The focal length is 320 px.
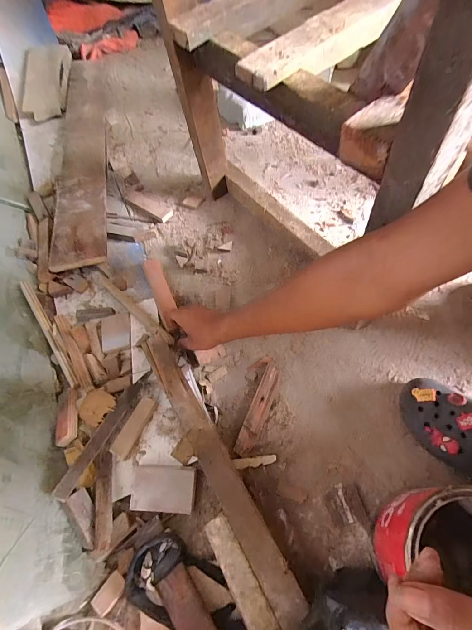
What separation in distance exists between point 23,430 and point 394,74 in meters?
0.69

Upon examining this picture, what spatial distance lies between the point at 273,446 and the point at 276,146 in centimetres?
77.4

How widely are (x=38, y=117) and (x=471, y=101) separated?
128.8cm

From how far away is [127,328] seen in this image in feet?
2.07

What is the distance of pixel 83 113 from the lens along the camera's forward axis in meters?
1.03

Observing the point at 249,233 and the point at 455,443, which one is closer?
the point at 455,443

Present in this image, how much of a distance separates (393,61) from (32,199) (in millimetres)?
887

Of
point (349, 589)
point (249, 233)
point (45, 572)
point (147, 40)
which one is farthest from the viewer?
point (147, 40)

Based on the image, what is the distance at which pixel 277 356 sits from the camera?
0.59 m

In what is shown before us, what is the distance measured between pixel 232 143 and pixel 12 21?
1233 millimetres

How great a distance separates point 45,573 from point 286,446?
372 millimetres

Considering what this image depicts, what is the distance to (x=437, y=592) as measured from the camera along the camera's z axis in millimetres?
190

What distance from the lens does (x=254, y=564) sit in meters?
0.40

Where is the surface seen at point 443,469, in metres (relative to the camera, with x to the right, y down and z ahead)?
(0.307, 0.229, 0.472)

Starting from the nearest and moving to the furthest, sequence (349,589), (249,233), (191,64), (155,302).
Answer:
1. (349,589)
2. (191,64)
3. (155,302)
4. (249,233)

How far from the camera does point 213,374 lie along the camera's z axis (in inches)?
23.22

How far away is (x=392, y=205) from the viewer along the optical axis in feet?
1.13

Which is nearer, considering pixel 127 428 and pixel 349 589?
pixel 349 589

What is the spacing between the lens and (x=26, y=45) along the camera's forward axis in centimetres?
127.1

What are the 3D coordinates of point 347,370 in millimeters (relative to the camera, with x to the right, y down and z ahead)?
(199, 100, 571)

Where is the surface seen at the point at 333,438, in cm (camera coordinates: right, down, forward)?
(15.8, 20.0, 51.6)

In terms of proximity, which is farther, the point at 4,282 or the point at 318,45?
the point at 4,282

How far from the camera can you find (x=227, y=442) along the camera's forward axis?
533 millimetres
